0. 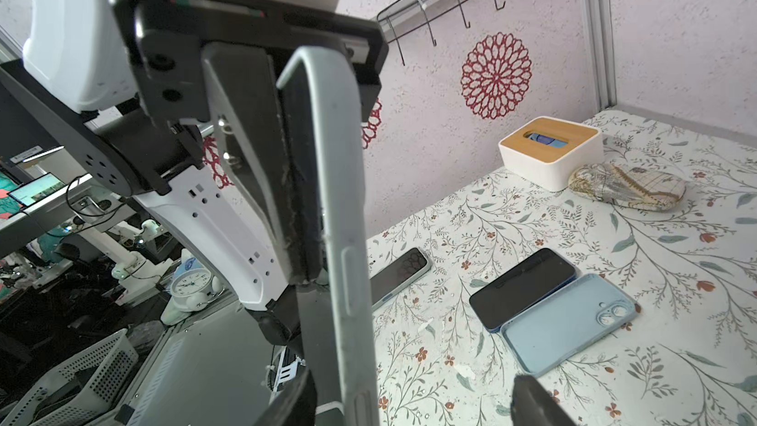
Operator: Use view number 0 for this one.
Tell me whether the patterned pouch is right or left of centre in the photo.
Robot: right
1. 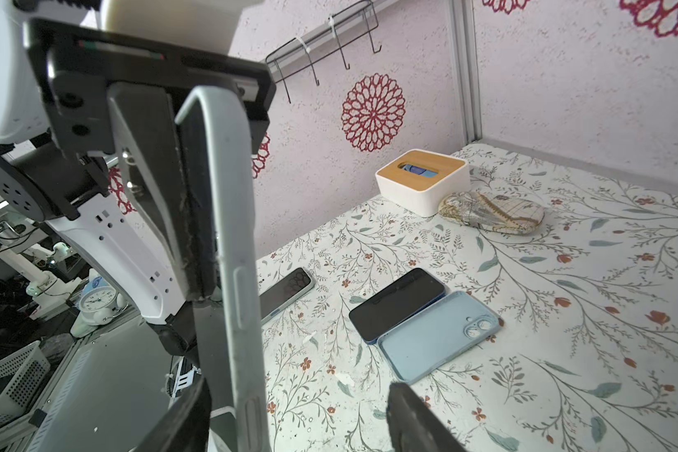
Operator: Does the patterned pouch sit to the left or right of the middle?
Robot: right
